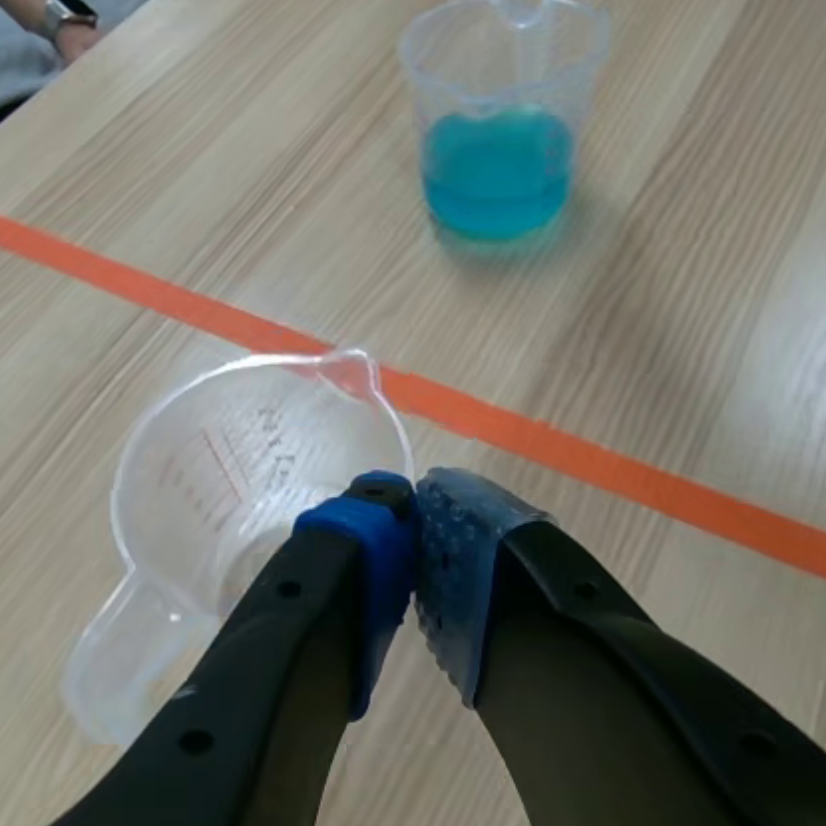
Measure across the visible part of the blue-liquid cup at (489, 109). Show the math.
Actual span ≈ 8.1 cm
Endpoints: (415, 91), (581, 133)
Span in pixels = sqrt((581 - 415)^2 + (133 - 91)^2) = 171 px
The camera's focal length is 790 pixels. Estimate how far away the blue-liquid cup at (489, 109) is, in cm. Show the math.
Depth = focal length * actual span / span in pixels = 790 * 8.1 / 171 = 37.4 cm
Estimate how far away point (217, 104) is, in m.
0.497
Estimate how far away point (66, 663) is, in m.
0.306
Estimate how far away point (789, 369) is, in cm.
34.4
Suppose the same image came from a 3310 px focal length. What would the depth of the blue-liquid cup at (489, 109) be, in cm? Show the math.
Depth = focal length * actual span / span in pixels = 3310 * 8.1 / 171 = 156.8 cm
